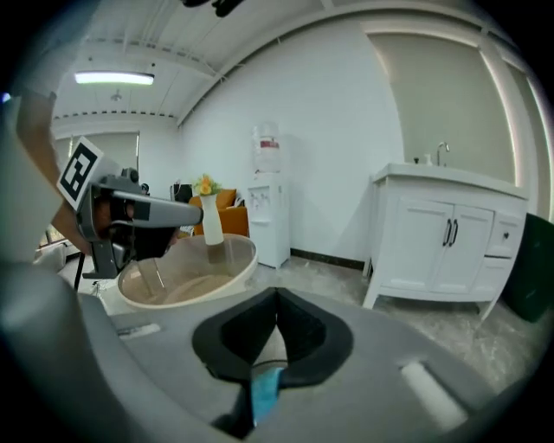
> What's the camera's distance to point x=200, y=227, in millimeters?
Around 1212 mm
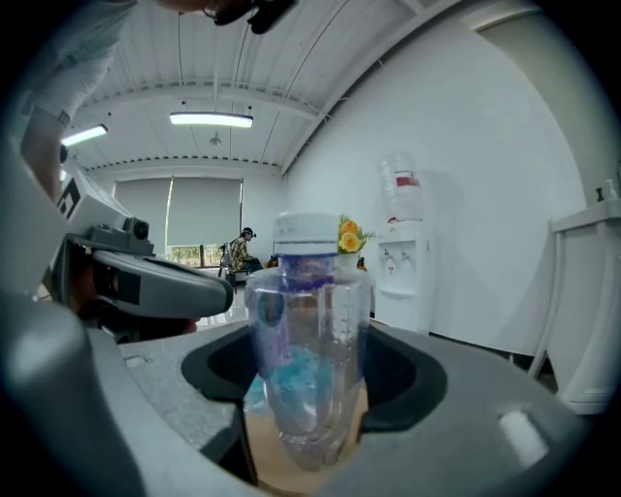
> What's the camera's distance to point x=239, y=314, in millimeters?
Around 1751 mm
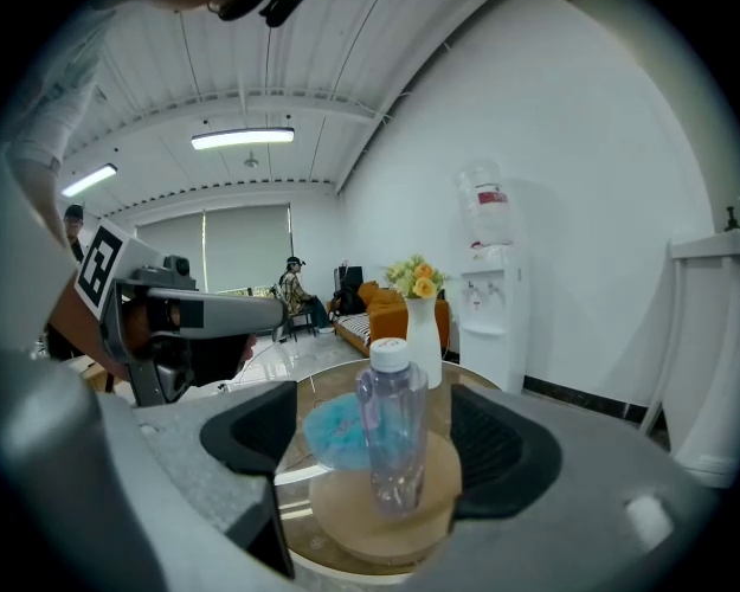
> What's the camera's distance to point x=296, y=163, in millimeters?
Around 2614 mm
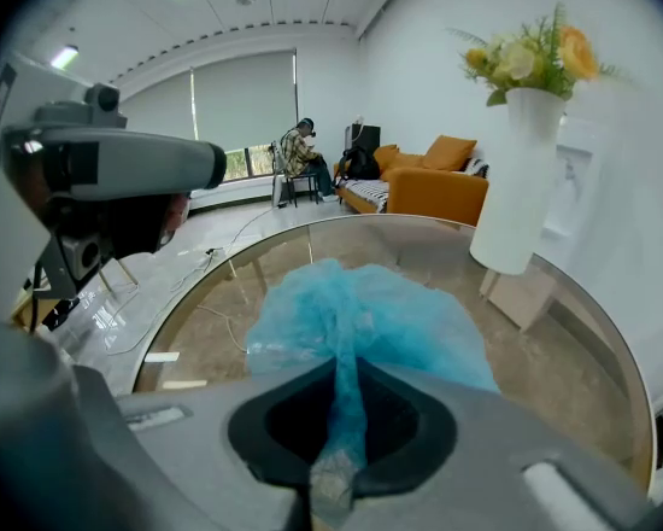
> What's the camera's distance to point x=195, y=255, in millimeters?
Around 1390 mm
